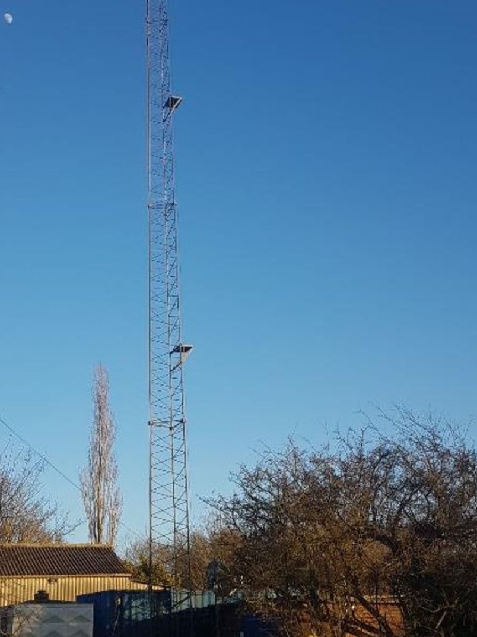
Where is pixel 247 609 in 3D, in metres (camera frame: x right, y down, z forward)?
(0.18, 6.49, 20.67)

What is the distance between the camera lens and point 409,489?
767 inches

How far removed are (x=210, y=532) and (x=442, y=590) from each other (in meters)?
8.11

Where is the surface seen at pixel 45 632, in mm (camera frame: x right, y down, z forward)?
(-4672, 7579, 22019)

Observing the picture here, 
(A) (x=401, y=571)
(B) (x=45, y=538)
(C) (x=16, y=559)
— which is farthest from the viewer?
(B) (x=45, y=538)

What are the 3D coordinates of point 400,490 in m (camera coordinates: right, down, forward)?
(3.36, 3.59, 19.53)

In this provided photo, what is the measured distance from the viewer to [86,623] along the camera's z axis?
73.3 feet

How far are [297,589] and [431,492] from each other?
3405 millimetres

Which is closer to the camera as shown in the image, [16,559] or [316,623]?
[316,623]

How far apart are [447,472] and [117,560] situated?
65.9ft

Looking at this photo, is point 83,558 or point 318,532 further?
point 83,558

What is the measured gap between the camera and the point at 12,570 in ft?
106

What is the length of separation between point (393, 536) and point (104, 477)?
31.6 m

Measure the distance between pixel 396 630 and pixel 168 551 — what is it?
2790cm

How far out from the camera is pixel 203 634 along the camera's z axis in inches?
945

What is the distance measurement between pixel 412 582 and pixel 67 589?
17.9 meters

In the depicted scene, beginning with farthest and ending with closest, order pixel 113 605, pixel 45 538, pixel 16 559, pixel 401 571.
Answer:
pixel 45 538 > pixel 16 559 > pixel 113 605 > pixel 401 571

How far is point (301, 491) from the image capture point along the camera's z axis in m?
19.5

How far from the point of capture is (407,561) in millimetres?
18356

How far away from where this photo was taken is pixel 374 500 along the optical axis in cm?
1944

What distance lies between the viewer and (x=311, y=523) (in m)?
18.9

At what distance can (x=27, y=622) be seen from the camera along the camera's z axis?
2143 centimetres

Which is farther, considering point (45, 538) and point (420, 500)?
point (45, 538)
